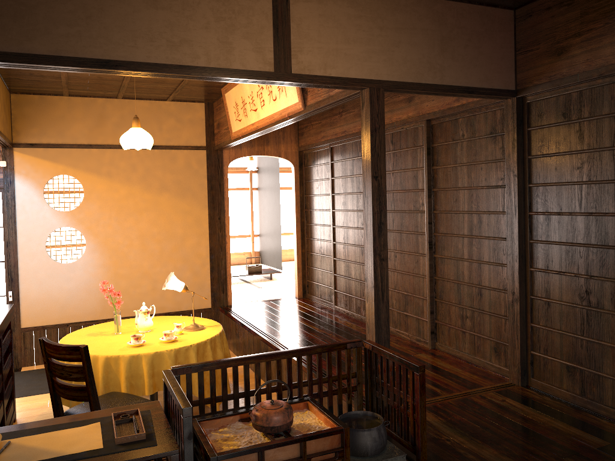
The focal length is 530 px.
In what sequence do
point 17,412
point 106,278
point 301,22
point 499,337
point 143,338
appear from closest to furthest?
point 301,22 → point 499,337 → point 143,338 → point 17,412 → point 106,278

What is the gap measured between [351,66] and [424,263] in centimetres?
220

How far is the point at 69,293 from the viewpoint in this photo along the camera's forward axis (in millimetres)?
6116

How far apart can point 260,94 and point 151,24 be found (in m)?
2.18

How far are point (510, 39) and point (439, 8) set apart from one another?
0.60 metres

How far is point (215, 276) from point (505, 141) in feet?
13.7

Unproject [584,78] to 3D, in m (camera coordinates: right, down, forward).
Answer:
(1.64, -0.81, 3.15)

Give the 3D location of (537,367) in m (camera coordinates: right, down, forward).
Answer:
(1.58, 1.04, 3.65)

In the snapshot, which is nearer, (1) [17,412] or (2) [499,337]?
(2) [499,337]

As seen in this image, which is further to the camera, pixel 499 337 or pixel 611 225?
pixel 499 337

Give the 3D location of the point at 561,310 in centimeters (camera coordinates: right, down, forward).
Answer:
(165, 62, 346)

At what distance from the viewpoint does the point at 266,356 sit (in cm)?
291

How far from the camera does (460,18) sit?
3460mm

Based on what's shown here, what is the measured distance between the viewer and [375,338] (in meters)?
3.23

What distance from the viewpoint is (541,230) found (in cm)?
358

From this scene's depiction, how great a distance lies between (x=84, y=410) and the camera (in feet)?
11.1

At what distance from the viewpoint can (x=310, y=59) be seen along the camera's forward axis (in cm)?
304

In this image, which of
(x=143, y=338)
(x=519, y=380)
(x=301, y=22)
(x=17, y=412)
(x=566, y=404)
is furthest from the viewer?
(x=17, y=412)

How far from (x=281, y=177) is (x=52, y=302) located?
35.0ft

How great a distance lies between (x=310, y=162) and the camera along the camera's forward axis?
278 inches

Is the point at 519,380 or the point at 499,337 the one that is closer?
the point at 519,380

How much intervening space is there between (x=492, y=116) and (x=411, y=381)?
2184 mm

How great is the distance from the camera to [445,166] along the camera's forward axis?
446cm
